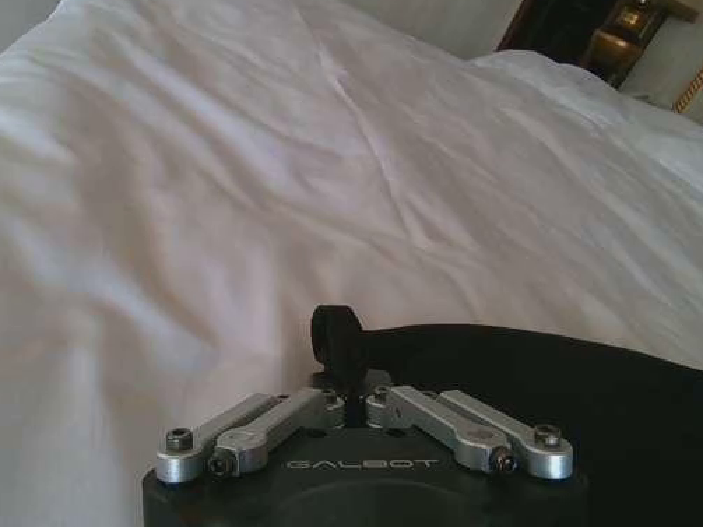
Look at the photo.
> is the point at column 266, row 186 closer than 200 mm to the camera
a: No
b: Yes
a
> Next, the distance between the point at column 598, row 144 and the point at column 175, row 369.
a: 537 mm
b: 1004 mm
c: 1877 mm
b
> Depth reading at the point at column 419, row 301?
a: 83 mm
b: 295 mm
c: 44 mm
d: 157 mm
b
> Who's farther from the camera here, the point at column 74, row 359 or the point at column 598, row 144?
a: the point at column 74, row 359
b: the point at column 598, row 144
b
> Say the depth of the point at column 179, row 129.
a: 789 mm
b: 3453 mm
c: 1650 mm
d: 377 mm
d
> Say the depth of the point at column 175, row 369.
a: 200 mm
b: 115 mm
a
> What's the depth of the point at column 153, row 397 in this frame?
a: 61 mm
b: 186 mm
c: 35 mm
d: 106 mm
b
